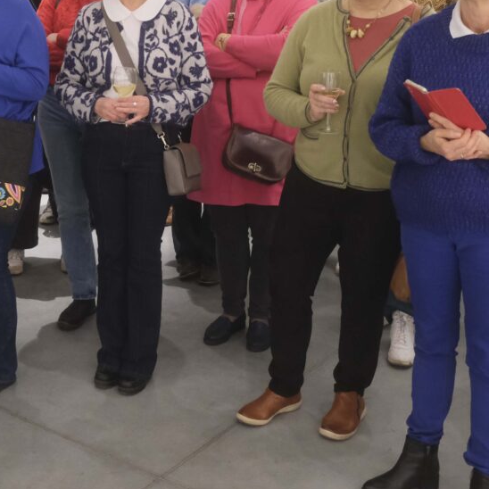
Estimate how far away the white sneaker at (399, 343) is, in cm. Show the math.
Edges: (404, 311), (400, 368)
True span across the view: about 22.7 cm
Apparent span = sqrt((404 - 400)^2 + (368 - 311)^2) = 57 px
Focal length: about 910 px
Distance = focal length * true span / apparent span = 910 * 22.7 / 57 = 362.4 cm
